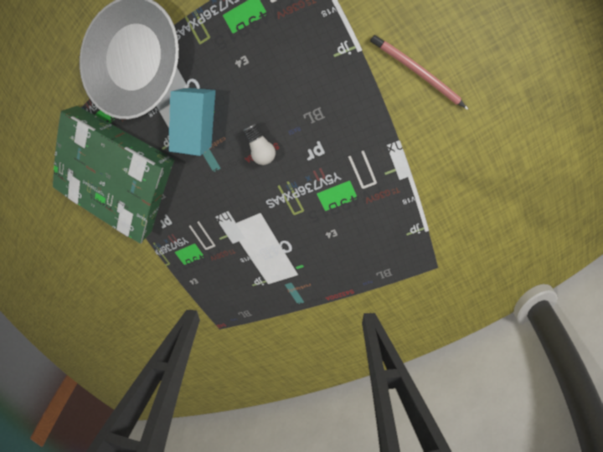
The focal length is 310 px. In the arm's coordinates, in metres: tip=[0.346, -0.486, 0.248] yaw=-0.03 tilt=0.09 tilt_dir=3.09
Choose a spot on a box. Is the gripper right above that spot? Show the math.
Box: at (110, 172)
Spot straight below the gripper: (317, 137)
Offset right in the image ≈ -0.273 m
Offset up in the image ≈ -0.028 m
Image right, in the arm's axes = (cos(yaw), sin(yaw)) = (cos(-0.03), sin(-0.03)) = (1.000, -0.030)
Image up, in the arm's axes = (-sin(yaw), cos(yaw)) = (0.030, 1.000)
Move = offset right × image right + offset up × image up = -0.273 × (1.000, -0.030) + (-0.028) × (0.030, 1.000) = (-0.274, -0.020) m
New position = tip + move = (0.346, -0.486) + (-0.274, -0.020) = (0.072, -0.506) m
Length of the move = √((-0.274)² + (-0.020)²) = 0.275 m
Lined up (within 0.02 m)? 0.275 ≥ 0.02, so no
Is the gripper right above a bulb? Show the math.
Bulb: at (259, 146)
Spot straight below the gripper: (317, 137)
Offset right in the image ≈ -0.064 m
Offset up in the image ≈ -0.005 m
Image right, in the arm's axes = (cos(yaw), sin(yaw)) = (cos(-0.03), sin(-0.03)) = (1.000, -0.030)
Image up, in the arm's axes = (-sin(yaw), cos(yaw)) = (0.030, 1.000)
Move = offset right × image right + offset up × image up = -0.064 × (1.000, -0.030) + (-0.005) × (0.030, 1.000) = (-0.064, -0.003) m
New position = tip + move = (0.346, -0.486) + (-0.064, -0.003) = (0.282, -0.489) m
Length of the move = √((-0.064)² + (-0.003)²) = 0.064 m
Lined up (within 0.02 m)? 0.064 ≥ 0.02, so no
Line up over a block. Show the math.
Block: at (191, 120)
Spot straight below the gripper: (317, 137)
Offset right in the image ≈ -0.137 m
Offset up in the image ≈ 0.030 m
Image right, in the arm's axes = (cos(yaw), sin(yaw)) = (cos(-0.03), sin(-0.03)) = (1.000, -0.030)
Image up, in the arm's axes = (-sin(yaw), cos(yaw)) = (0.030, 1.000)
Move = offset right × image right + offset up × image up = -0.137 × (1.000, -0.030) + 0.030 × (0.030, 1.000) = (-0.136, 0.034) m
New position = tip + move = (0.346, -0.486) + (-0.136, 0.034) = (0.210, -0.452) m
Length of the move = √((-0.136)² + 0.034²) = 0.140 m
Lined up before the move (within 0.02 m)? 0.140 ≥ 0.02, so no
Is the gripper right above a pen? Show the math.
Pen: at (417, 69)
Spot straight below the gripper: (317, 137)
Offset right in the image ≈ 0.107 m
Offset up in the image ≈ 0.086 m
Image right, in the arm's axes = (cos(yaw), sin(yaw)) = (cos(-0.03), sin(-0.03)) = (1.000, -0.030)
Image up, in the arm's axes = (-sin(yaw), cos(yaw)) = (0.030, 1.000)
Move = offset right × image right + offset up × image up = 0.107 × (1.000, -0.030) + 0.086 × (0.030, 1.000) = (0.110, 0.083) m
New position = tip + move = (0.346, -0.486) + (0.110, 0.083) = (0.456, -0.403) m
Length of the move = √(0.110² + 0.083²) = 0.138 m
Lined up (within 0.02 m)? 0.138 ≥ 0.02, so no
